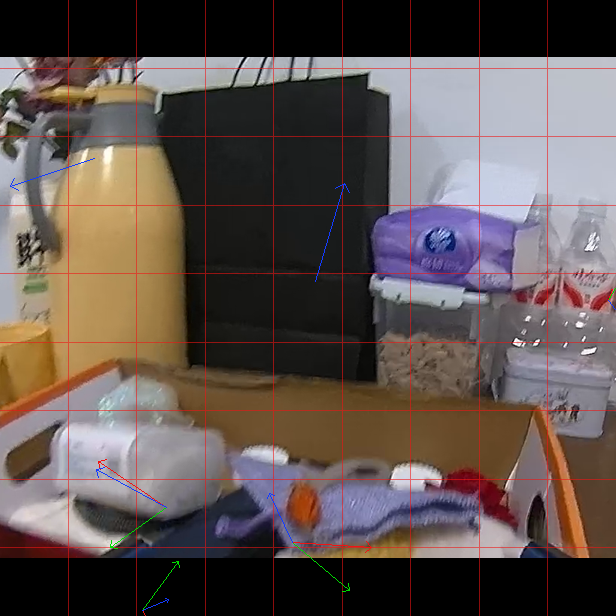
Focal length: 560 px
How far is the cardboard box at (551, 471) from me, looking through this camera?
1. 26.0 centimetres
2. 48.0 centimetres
1
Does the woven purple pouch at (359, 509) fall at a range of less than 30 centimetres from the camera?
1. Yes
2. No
1
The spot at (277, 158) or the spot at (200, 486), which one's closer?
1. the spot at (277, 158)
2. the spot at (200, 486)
2
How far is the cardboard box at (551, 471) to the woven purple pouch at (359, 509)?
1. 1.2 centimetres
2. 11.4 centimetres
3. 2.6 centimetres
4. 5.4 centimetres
2
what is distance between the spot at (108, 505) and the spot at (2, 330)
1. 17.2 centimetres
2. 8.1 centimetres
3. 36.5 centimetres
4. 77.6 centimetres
3
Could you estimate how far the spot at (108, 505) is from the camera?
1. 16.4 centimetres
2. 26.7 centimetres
2
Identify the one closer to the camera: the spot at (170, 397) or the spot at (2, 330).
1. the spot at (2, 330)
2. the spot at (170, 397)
2
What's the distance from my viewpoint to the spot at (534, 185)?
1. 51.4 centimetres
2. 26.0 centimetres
1
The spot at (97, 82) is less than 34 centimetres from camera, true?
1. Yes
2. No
2
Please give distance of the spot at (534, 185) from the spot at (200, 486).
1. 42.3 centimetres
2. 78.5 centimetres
1
